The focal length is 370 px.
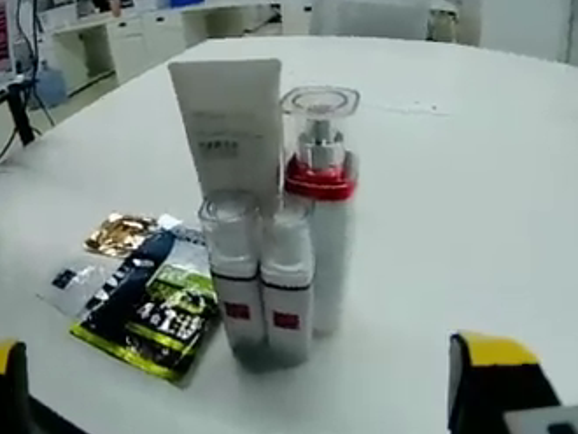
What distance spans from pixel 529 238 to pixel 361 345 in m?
0.211

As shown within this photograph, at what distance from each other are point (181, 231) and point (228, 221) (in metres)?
0.191

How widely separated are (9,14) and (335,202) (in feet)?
2.082

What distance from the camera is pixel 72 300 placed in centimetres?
28.2

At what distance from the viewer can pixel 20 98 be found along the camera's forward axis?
56.9 cm

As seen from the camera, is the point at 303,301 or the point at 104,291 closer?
the point at 303,301

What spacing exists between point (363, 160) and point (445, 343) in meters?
0.264

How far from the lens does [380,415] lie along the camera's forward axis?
8.01 inches

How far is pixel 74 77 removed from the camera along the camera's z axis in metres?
3.129

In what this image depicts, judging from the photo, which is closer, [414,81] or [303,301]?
[303,301]

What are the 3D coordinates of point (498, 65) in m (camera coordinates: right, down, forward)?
(0.565, -0.374, 0.798)

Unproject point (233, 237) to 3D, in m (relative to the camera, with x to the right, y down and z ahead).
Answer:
(-0.027, 0.010, 0.182)

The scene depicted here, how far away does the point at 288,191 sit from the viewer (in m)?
0.191

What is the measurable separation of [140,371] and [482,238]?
1.036 ft

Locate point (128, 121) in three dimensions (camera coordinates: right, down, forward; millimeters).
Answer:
(-285, -169, 599)

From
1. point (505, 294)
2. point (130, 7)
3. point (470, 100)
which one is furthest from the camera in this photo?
point (130, 7)

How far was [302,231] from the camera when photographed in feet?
0.568

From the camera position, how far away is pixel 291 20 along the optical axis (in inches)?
87.12

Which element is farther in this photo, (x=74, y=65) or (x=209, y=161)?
(x=74, y=65)

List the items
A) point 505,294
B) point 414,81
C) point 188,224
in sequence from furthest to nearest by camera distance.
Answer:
point 414,81, point 188,224, point 505,294

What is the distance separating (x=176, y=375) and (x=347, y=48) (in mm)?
925

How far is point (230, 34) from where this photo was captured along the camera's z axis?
3106mm

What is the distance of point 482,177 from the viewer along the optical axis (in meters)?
0.401
